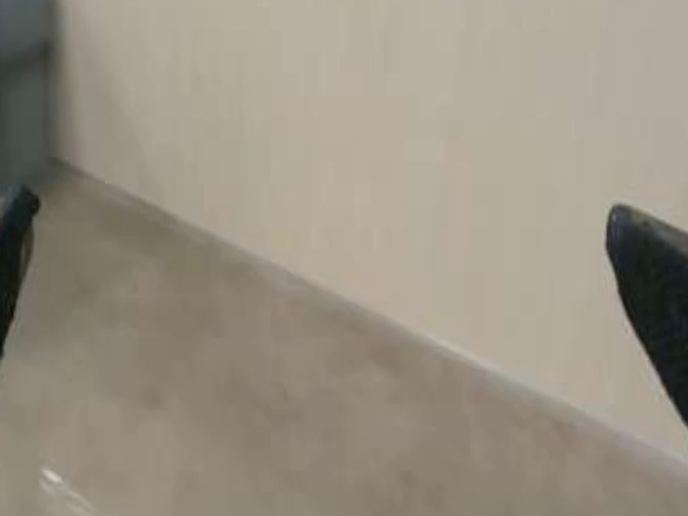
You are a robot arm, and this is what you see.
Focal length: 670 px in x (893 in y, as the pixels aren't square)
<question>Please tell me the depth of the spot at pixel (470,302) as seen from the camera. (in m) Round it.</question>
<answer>0.89 meters.</answer>
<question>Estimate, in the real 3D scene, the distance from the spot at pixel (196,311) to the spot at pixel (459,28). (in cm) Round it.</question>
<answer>44 centimeters.</answer>
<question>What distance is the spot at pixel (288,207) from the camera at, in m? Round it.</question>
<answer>0.96 meters.</answer>
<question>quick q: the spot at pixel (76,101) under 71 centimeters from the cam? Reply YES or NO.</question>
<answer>NO.</answer>
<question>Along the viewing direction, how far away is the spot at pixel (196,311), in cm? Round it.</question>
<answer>91 centimeters.</answer>
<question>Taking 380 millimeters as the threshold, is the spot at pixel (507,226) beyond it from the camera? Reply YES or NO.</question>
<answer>YES.</answer>
